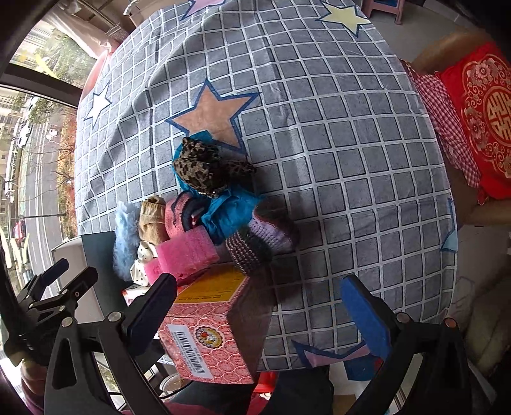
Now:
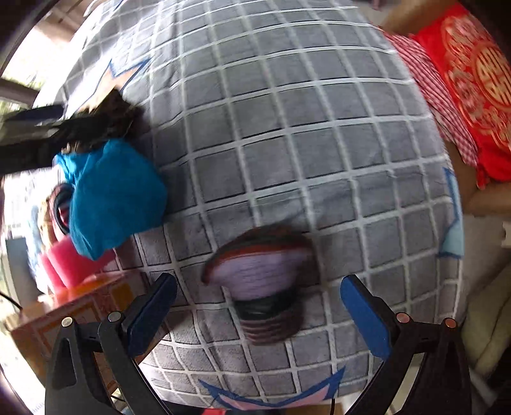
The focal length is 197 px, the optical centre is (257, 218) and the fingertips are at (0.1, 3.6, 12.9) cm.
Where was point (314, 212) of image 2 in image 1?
[379, 222]
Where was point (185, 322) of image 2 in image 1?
[296, 293]
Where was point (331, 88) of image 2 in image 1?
[390, 148]
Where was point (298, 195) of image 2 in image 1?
[372, 213]
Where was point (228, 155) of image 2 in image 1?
[336, 187]
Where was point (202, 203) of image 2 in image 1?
[321, 215]
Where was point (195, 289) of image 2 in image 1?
[308, 268]
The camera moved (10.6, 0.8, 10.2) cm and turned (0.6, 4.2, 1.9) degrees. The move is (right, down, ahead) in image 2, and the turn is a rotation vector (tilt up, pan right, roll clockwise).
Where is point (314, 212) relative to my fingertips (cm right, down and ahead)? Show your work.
Same point in image 1: (379, 222)
Lens distortion: too large to triangulate
Depth ≈ 14.2 cm
Right of the camera = (x − centre x) × depth ÷ focal length = (314 − 257) × 14.2 ÷ 197 = 4.1 cm
Down from the camera = (y − centre y) × depth ÷ focal length = (212 − 218) × 14.2 ÷ 197 = -0.4 cm
Offset = (right, down, depth) − fingertips = (4.1, -0.4, 14.2) − (0.1, 3.6, 12.9) = (4.0, -4.0, 1.3) cm
Between the fingers? no
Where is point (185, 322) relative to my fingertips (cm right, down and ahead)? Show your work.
Same point in image 1: (296, 293)
Lens distortion: too large to triangulate
Depth ≈ 15.9 cm
Right of the camera ≈ -6.8 cm
Down from the camera ≈ 9.9 cm
Offset = (right, down, depth) − fingertips = (-6.8, 9.9, 15.9) − (0.1, 3.6, 12.9) = (-6.9, 6.3, 3.0) cm
Between the fingers? no
